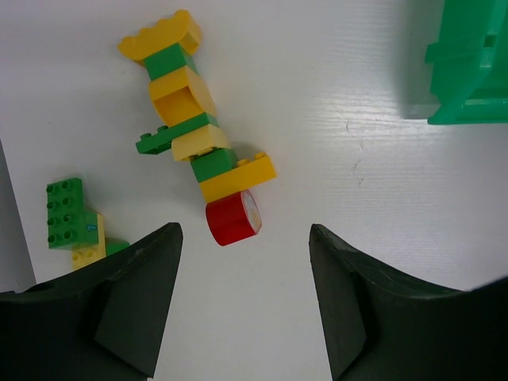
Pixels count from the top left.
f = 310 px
If the red round brick near column 232, row 217 tows the green brick near column 64, row 213 behind it, which way is the pair heading in the image, right or left?
[A] right
[B] left
-> [A]
For someone standing in front of the camera and facing it, is the green brick near column 64, row 213 to their left or right?
[A] left
[B] right
-> [B]
